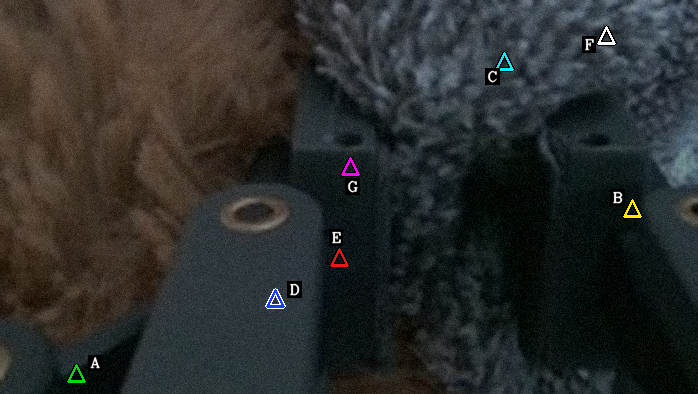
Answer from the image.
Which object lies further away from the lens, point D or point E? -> Point E
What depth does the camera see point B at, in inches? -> 3.3 inches
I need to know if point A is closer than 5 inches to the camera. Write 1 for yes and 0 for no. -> 1
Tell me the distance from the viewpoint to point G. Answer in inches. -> 3.3 inches
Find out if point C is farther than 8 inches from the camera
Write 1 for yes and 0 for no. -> 0
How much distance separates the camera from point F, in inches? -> 3.5 inches
